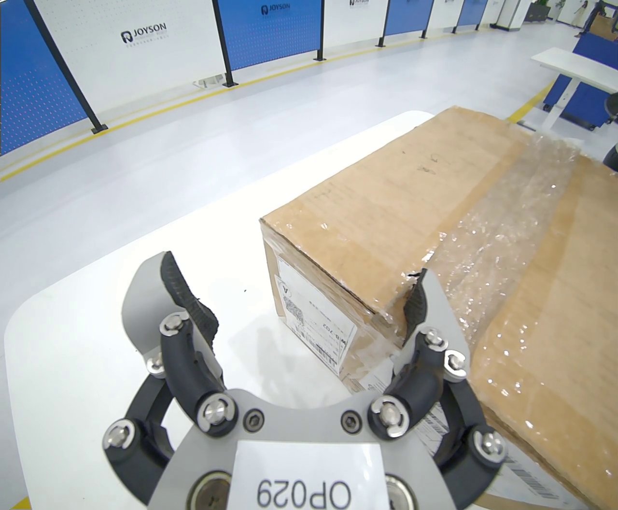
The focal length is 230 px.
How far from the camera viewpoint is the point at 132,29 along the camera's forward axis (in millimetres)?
1722

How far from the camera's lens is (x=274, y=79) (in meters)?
2.598

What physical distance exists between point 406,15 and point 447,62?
1163 mm

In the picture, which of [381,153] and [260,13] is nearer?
[381,153]

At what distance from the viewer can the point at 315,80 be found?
256.2cm

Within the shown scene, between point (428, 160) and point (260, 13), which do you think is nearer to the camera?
point (428, 160)

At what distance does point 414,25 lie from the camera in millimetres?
3520

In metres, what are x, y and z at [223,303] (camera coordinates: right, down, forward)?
(-0.100, 0.055, 0.298)

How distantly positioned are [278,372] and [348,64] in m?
3.777

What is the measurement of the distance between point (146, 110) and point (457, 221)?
2.983m

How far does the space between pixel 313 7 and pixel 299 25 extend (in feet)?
0.826

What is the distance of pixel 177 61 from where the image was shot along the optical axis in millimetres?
2083

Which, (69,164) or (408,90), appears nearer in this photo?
(69,164)

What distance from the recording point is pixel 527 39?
4.523 m

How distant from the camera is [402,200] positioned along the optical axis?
0.554ft

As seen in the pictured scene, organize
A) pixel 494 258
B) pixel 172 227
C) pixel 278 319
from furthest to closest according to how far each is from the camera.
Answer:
pixel 172 227
pixel 278 319
pixel 494 258

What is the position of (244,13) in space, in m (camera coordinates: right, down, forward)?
(-0.558, -2.474, 2.140)

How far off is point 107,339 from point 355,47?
4452 mm

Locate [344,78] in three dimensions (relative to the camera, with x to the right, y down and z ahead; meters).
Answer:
(0.518, -2.115, 2.597)

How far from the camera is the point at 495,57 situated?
3288 millimetres

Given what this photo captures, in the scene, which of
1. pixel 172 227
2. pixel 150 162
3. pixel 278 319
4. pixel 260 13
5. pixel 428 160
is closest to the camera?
pixel 428 160

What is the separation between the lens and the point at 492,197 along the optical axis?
0.175 meters

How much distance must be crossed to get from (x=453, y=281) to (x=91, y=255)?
1642mm
